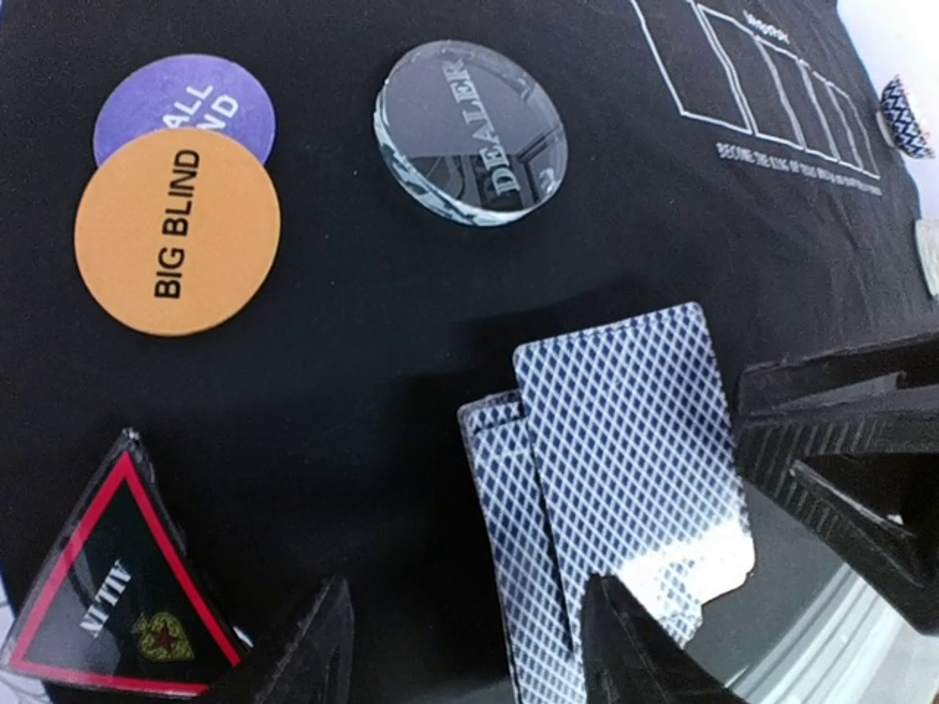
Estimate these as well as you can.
Centering the tool tip on the purple chip @ column 200, row 91 calls for a sideways translation of 7 centimeters to the left.
The forward distance from the fingertips along the tool axis to the purple chip @ column 200, row 91 is 6 centimeters.
The side offset from the fingertips to the orange chip @ column 178, row 223 works out to 6 centimeters to the left.
